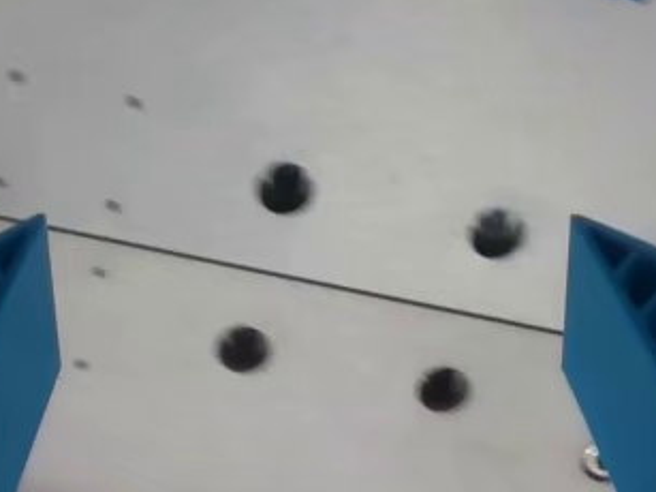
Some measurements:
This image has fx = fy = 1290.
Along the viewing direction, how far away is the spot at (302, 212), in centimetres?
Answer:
41.8 centimetres.
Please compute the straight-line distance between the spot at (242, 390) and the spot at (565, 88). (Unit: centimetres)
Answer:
15.1 centimetres.
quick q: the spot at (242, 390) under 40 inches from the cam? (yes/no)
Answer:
Yes.
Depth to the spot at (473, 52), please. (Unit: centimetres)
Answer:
39.4 centimetres.
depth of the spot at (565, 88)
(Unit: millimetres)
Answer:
400 millimetres.
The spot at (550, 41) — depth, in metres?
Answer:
0.393 metres.
